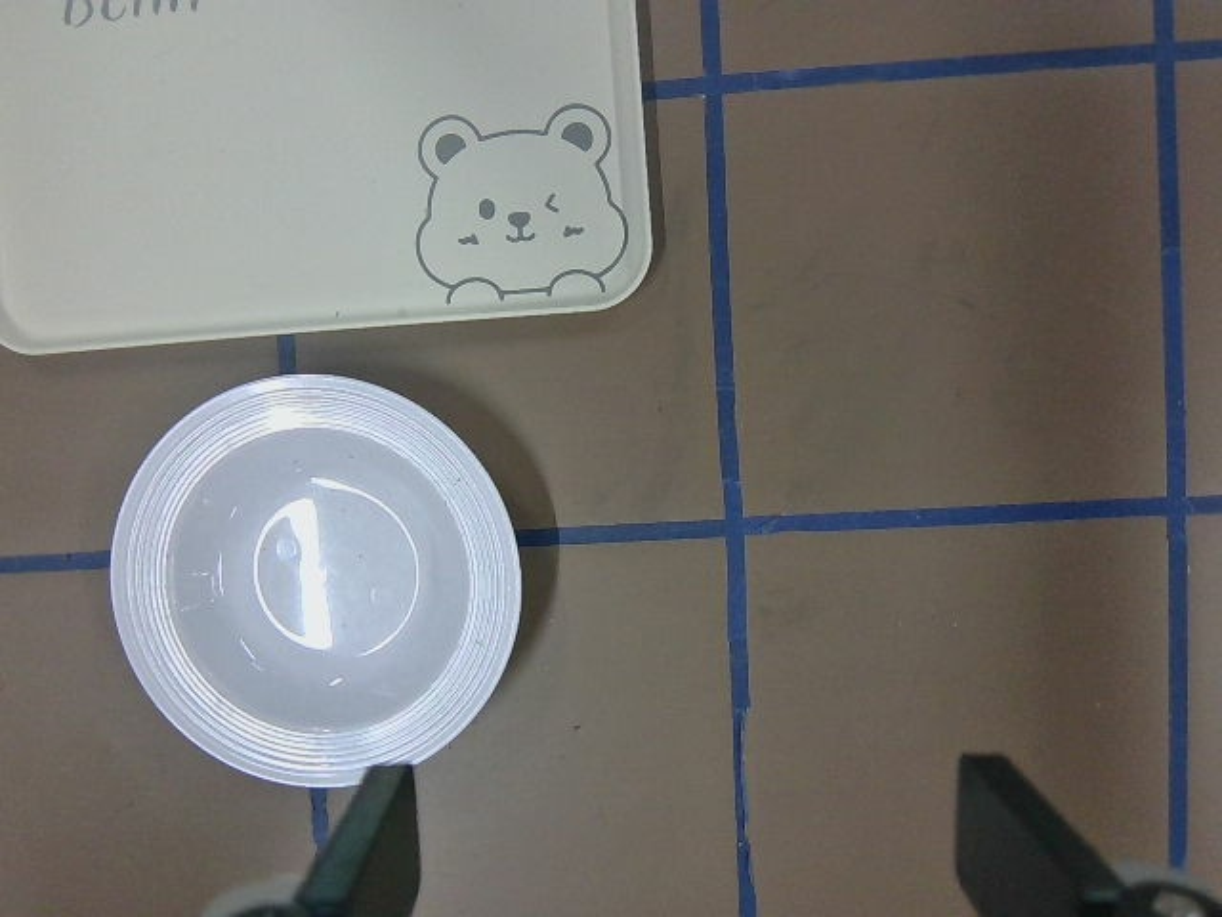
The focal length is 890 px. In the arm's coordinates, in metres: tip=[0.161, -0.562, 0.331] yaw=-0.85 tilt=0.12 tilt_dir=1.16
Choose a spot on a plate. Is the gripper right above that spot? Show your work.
Plate: at (316, 577)
Spot straight below the gripper: (672, 562)
Error right in the image ≈ -0.202 m
Error up in the image ≈ -0.005 m
Image right, in the arm's axes = (cos(yaw), sin(yaw)) = (cos(-0.85), sin(-0.85)) = (0.660, -0.751)
Image up, in the arm's axes = (-sin(yaw), cos(yaw)) = (0.751, 0.660)
Move = error right × image right + error up × image up = -0.202 × (0.660, -0.751) + (-0.005) × (0.751, 0.660) = (-0.137, 0.148) m
New position = tip + move = (0.161, -0.562) + (-0.137, 0.148) = (0.024, -0.414) m
Distance to move = √((-0.137)² + 0.148²) = 0.202 m
Lined up (within 0.02 m)? 0.202 ≥ 0.02, so no
